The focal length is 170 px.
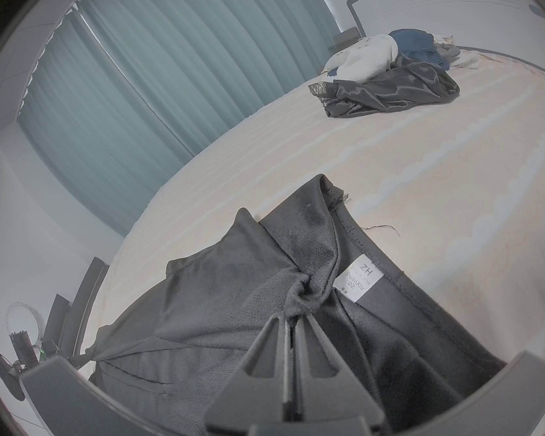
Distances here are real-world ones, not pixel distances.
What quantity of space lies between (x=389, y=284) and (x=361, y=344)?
0.04 meters

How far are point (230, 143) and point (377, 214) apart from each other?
0.65 metres

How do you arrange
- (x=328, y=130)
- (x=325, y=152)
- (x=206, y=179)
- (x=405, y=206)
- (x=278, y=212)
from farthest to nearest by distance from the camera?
1. (x=206, y=179)
2. (x=328, y=130)
3. (x=325, y=152)
4. (x=278, y=212)
5. (x=405, y=206)

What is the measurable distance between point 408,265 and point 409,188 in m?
0.07

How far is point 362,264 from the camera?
3.78 inches

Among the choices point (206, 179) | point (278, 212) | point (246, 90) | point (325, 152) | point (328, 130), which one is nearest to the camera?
point (278, 212)

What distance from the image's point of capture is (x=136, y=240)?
0.61 m

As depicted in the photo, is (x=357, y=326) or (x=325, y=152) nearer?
(x=357, y=326)

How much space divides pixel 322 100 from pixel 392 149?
215 millimetres

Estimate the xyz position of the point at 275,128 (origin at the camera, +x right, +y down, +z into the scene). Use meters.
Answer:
(0.005, -0.235, 0.417)

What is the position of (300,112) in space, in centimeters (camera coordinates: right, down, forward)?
(7.1, -28.9, 41.5)

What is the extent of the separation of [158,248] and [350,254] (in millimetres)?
401

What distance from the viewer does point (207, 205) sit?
315 mm

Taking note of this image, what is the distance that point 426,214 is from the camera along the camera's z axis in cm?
9.0

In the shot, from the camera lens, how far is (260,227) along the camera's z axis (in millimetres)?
153

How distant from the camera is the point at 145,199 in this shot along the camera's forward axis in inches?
65.63

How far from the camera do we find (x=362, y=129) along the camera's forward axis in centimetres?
20.1

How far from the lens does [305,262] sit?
109 millimetres

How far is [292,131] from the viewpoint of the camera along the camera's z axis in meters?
0.33

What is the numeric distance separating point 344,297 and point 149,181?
2021mm

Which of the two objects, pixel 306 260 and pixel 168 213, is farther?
pixel 168 213

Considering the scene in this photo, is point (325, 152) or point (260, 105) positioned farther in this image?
point (260, 105)

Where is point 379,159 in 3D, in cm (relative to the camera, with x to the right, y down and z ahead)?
(10.9, -6.1, 14.8)
